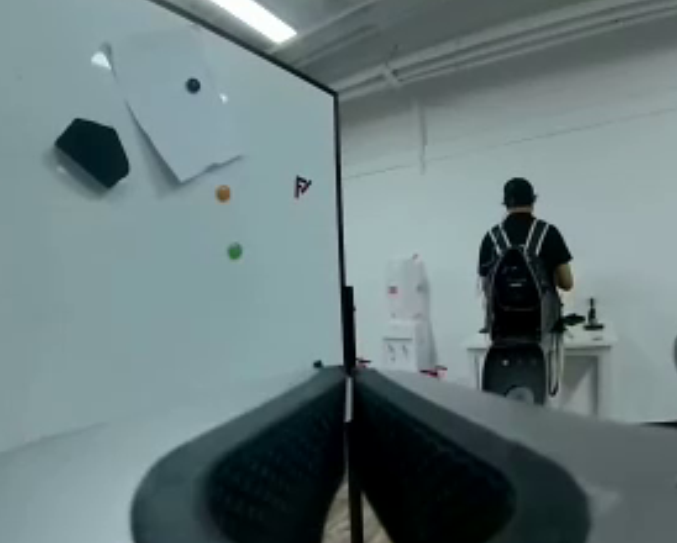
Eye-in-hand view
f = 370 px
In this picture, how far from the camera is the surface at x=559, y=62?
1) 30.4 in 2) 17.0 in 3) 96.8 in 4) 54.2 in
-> 3
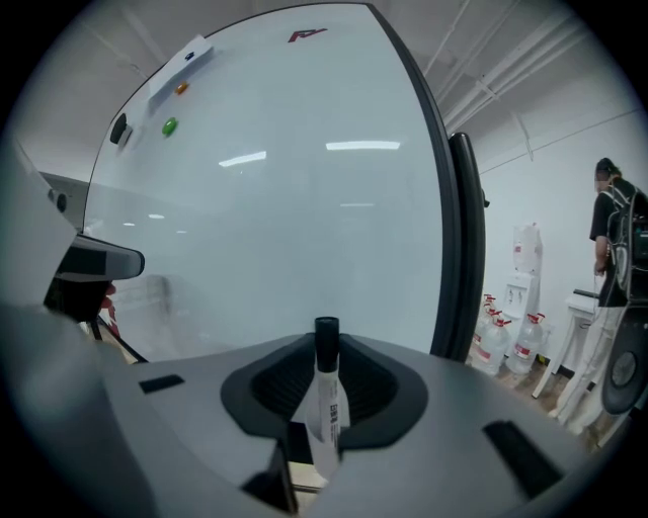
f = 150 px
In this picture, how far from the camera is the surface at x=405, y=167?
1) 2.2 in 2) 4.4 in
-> 2
